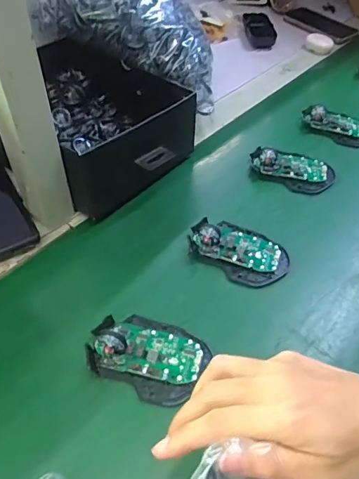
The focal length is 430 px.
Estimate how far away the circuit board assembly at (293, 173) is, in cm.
58.1
